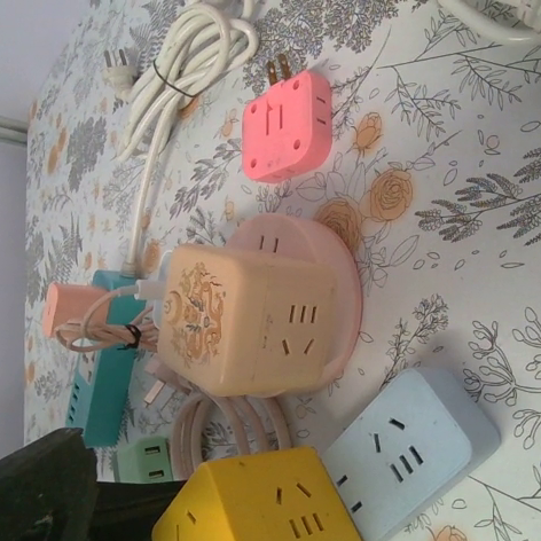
Operator: Suppose the gripper picks items starting from the bottom of the frame and working up. Which of the beige cube socket near column 248, row 308 or the pink plug near column 288, row 115 does it pick first?
Robot: The beige cube socket
Operator: In top-left-origin pixel coordinates, would checking whether the y of the beige cube socket near column 248, row 308 is below the y of the pink plug near column 288, row 115 numerically return true?
Robot: No
